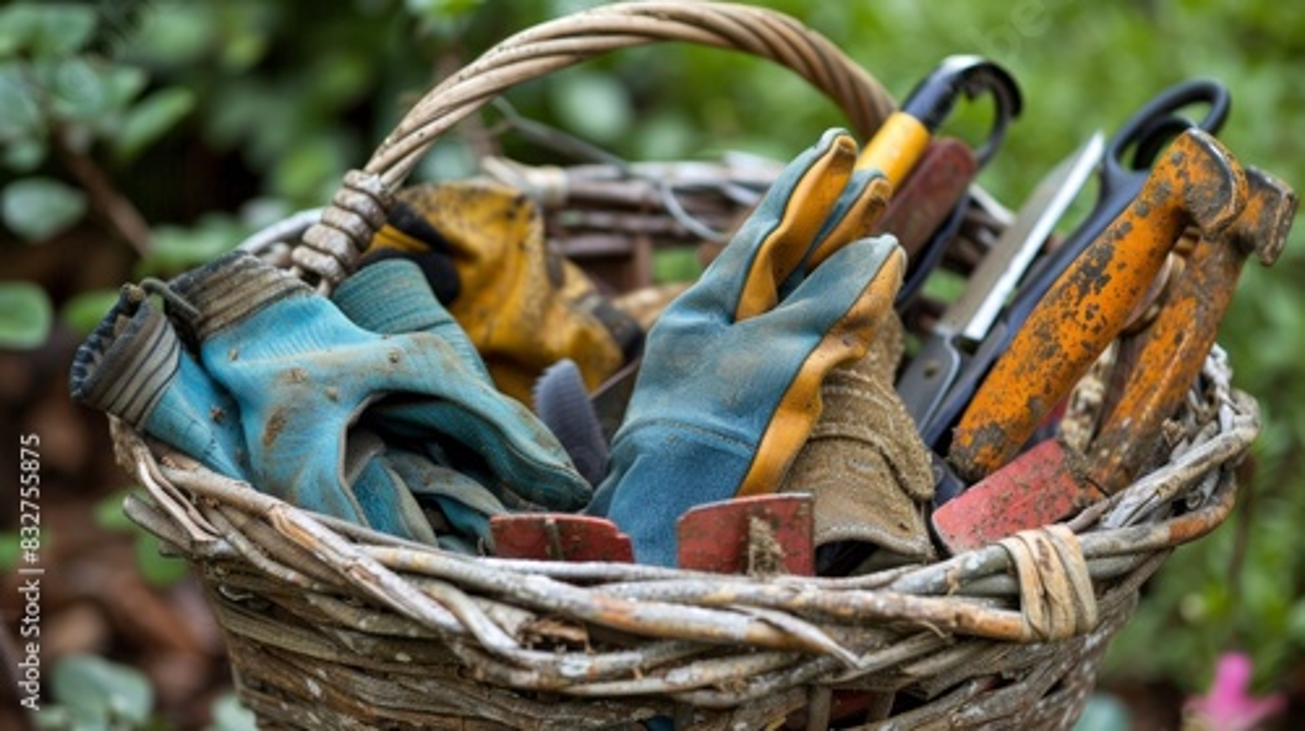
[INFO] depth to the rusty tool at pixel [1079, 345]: 38.6 inches
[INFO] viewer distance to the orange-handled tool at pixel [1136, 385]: 38.9 inches
